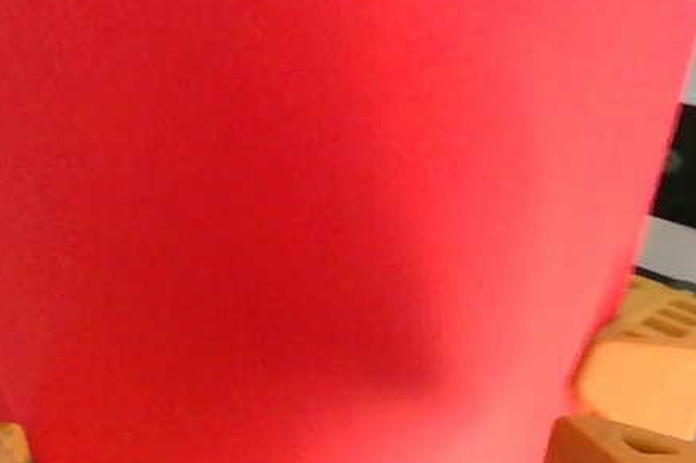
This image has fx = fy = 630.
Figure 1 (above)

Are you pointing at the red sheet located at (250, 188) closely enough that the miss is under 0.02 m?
no
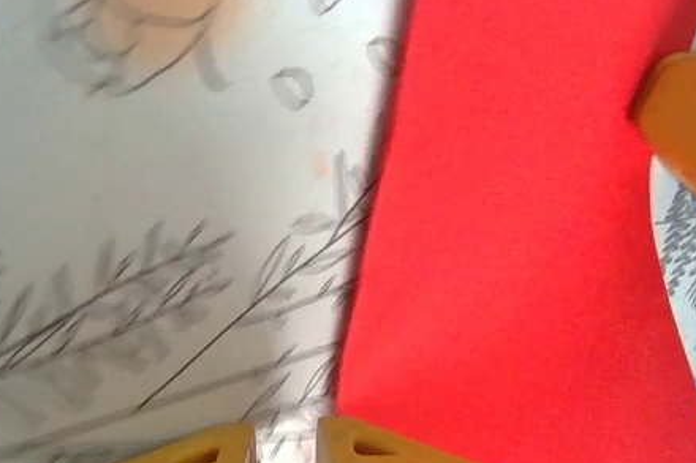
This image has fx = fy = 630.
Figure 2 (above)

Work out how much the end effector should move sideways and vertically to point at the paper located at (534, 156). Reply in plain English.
0.045 m to the right and 0.034 m up in the tool frame.
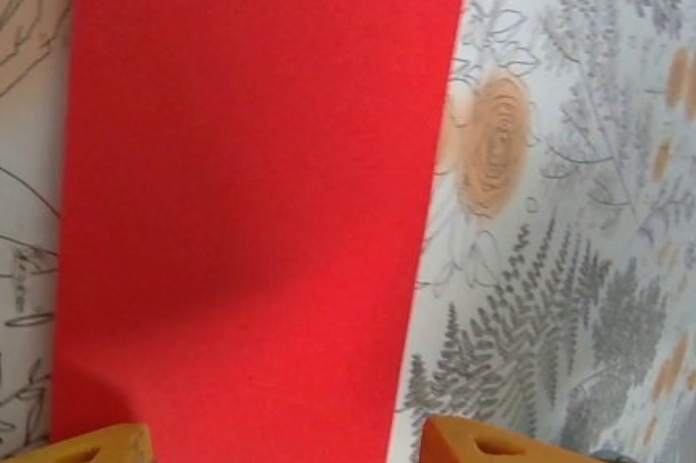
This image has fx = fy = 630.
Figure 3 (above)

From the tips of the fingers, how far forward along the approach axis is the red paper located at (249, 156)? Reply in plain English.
Close to 0.031 m.
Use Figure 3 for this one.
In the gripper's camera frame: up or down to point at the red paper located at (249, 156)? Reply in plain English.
The gripper should go up.
